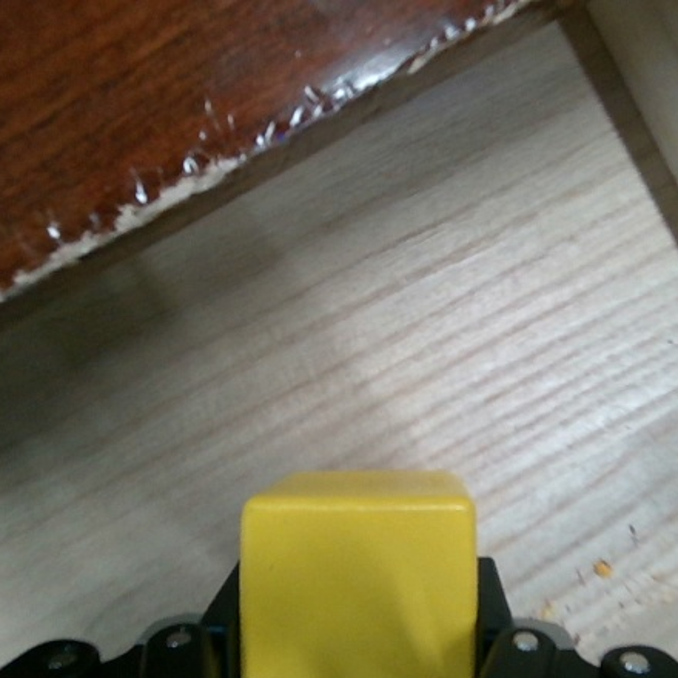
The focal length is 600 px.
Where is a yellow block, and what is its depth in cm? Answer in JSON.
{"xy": [361, 581], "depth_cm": 11.8}
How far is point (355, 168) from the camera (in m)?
0.182
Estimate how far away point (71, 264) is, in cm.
9.7
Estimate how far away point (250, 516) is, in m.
0.119
